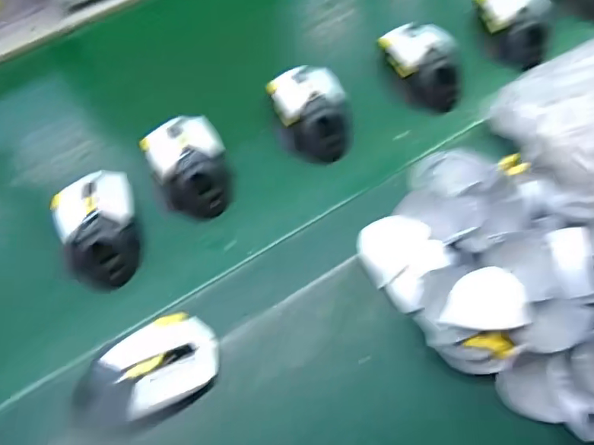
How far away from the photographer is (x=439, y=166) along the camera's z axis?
495mm

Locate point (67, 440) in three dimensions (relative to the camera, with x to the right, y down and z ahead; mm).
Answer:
(-180, 172, 396)

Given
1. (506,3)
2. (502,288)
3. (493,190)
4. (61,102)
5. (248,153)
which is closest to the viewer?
(502,288)

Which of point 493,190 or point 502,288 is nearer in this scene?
point 502,288

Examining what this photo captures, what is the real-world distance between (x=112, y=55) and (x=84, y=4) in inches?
4.49

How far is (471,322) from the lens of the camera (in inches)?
15.89

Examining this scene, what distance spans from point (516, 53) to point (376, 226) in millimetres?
282

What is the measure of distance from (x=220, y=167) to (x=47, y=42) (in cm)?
35.8

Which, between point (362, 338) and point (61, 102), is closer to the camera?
point (362, 338)

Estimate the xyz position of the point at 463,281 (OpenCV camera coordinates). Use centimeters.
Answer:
(13.8, 4.9, 41.6)

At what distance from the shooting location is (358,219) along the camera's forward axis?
1.622 feet

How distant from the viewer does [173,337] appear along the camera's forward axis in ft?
1.341

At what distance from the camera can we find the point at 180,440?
390mm

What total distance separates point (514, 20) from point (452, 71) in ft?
0.352

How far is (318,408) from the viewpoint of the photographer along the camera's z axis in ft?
1.335

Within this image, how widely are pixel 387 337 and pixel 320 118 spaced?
227mm

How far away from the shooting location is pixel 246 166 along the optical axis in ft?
1.685

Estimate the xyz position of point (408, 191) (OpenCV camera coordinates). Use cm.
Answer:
(10.8, -3.0, 48.8)

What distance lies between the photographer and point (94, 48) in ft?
2.362

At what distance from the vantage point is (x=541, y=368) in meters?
0.387

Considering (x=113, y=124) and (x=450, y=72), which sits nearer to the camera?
(x=450, y=72)

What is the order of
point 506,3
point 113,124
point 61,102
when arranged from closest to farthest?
point 506,3, point 61,102, point 113,124

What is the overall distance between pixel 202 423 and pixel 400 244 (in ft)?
0.723
